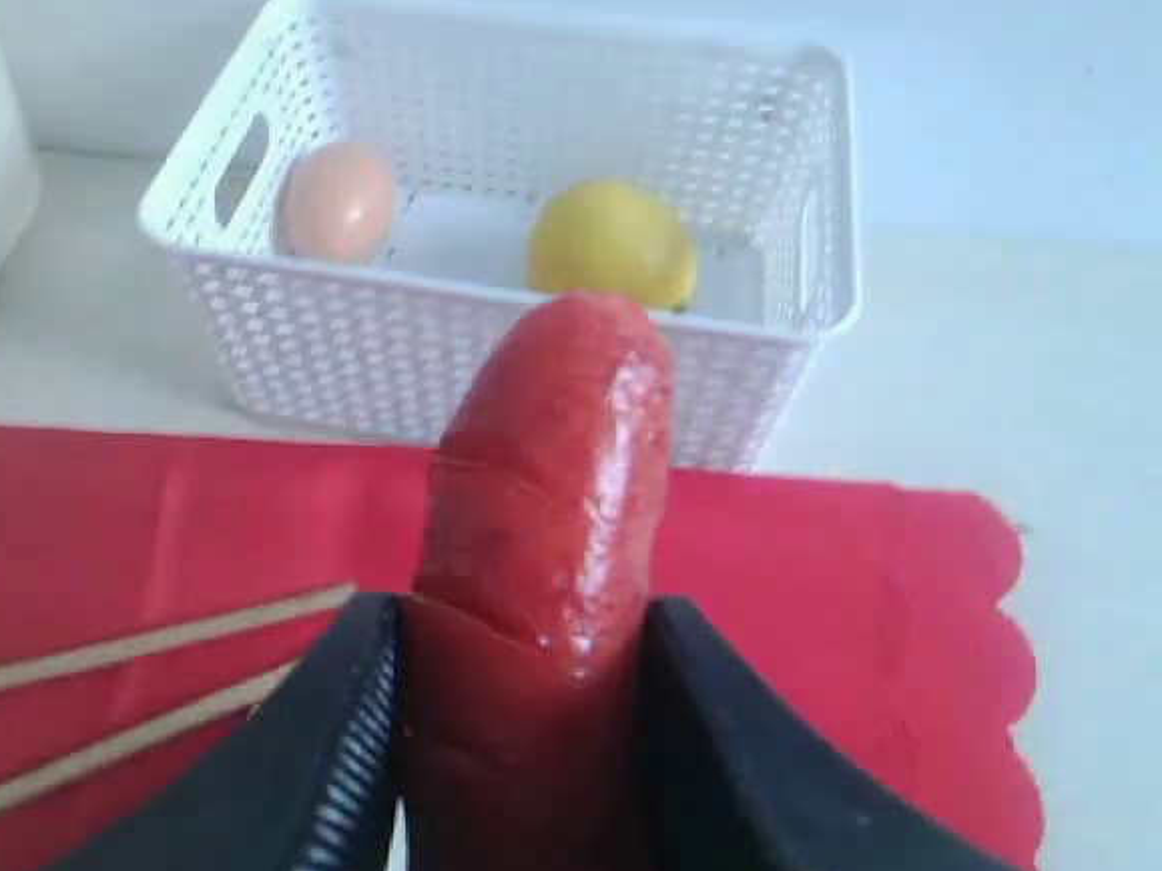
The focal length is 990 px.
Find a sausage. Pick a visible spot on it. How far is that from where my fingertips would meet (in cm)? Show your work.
Where the fingertips would meet: at (528, 670), depth ≈ 12.0 cm
Sausage: at (548, 470), depth ≈ 9.9 cm
Ahead = object depth − fingertip depth = 9.9 − 12.0 = -2.1 cm
Right of the fingertips ≈ 0.2 cm
Down from the fingertips ≈ -2.6 cm
Straight-line distance = √(ahead² + right² + down²) = √((-2.1)² + 0.2² + (-2.6)²) = 3.3 cm
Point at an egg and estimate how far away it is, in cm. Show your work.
Pixel: (340, 191)
Opposite edges: (284, 193), (395, 207)
Size in the image = √((395 − 284)² + (207 − 193)²) = 112 px
True size ≈ 4.3 cm
Distance = focal length × true size / size in the image = 990 × 4.3 / 112 = 38.0 cm
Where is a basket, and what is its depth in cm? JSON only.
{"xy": [494, 109], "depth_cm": 39.9}
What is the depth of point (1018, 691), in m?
0.297
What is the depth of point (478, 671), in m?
0.094
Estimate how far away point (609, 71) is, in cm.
37.7
